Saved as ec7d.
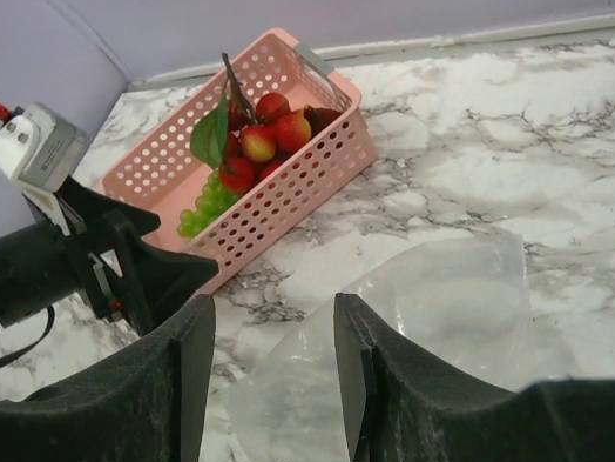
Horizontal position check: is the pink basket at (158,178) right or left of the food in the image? left
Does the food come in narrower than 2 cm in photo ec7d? no
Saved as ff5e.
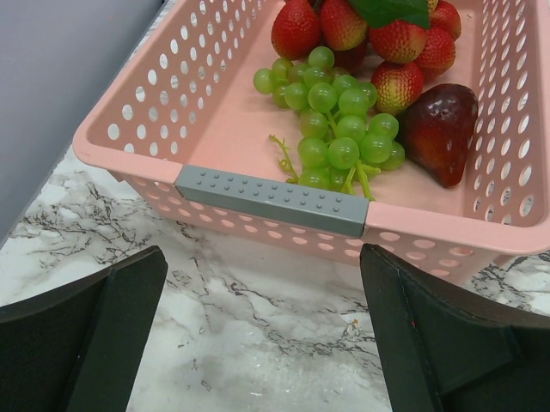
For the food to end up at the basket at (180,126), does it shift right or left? left
